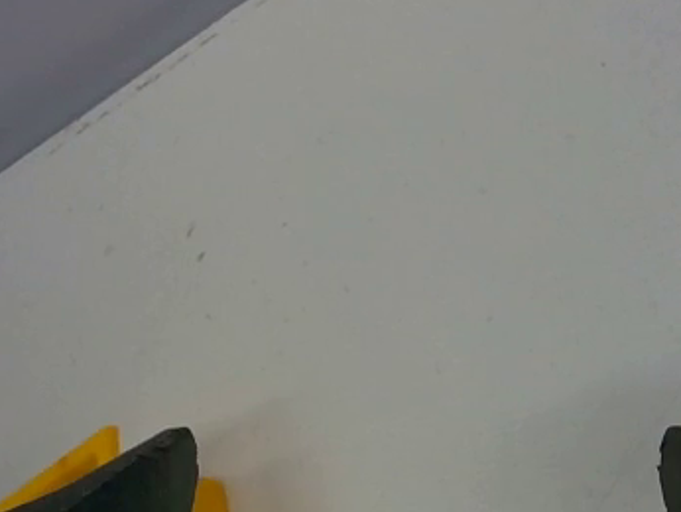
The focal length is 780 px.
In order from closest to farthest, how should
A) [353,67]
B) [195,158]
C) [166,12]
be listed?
[353,67] < [195,158] < [166,12]

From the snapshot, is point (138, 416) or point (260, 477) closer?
point (260, 477)

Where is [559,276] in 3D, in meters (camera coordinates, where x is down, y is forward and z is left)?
(0.009, 0.323, -0.093)

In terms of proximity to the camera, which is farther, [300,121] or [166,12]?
[166,12]

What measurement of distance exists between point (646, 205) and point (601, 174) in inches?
1.09

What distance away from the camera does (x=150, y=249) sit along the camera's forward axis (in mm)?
517

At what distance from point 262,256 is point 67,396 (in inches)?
6.79

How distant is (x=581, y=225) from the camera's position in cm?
32.6

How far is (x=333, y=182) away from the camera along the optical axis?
43.0 cm

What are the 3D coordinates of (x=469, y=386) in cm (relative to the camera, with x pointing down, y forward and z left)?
(5.7, 32.9, -5.6)

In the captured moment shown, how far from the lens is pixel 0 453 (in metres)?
0.535

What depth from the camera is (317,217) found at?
42.7 cm

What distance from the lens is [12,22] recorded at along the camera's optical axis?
25.94 inches

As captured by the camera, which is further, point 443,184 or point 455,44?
point 455,44

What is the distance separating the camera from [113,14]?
2.141 feet

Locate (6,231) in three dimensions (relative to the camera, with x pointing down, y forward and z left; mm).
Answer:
(-18, 659, 264)

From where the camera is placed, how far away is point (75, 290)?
555 mm

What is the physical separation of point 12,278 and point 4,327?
42mm

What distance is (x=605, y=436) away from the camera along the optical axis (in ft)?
0.922

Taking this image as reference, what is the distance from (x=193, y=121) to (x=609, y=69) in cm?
29.1

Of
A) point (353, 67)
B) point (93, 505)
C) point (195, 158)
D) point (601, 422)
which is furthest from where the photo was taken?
point (195, 158)

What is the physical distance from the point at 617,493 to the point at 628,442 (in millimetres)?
20

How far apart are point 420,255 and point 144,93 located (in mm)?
310
